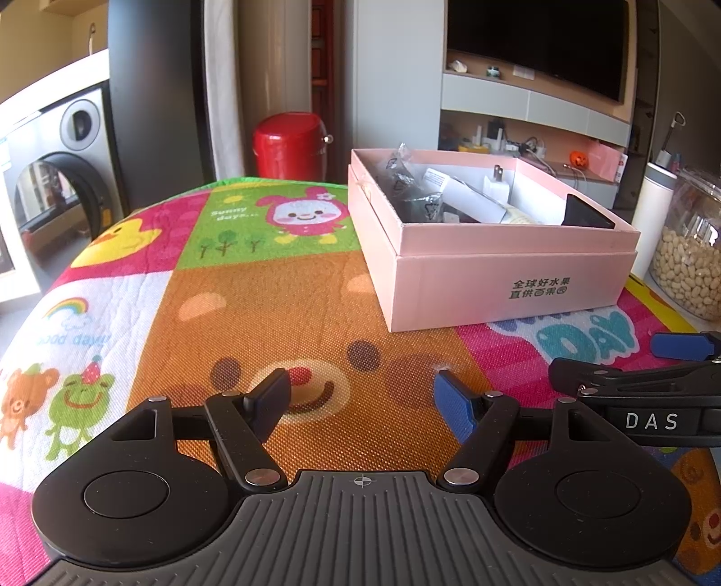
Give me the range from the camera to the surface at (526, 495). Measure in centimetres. It's about 5 centimetres away.
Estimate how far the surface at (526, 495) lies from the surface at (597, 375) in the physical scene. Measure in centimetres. Somewhere around 10 centimetres.
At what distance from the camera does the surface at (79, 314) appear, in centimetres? Maybe 19 centimetres.
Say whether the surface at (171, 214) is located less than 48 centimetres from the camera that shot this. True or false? True
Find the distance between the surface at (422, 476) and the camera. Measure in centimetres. Roughly 6 centimetres.
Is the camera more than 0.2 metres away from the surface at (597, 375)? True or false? False
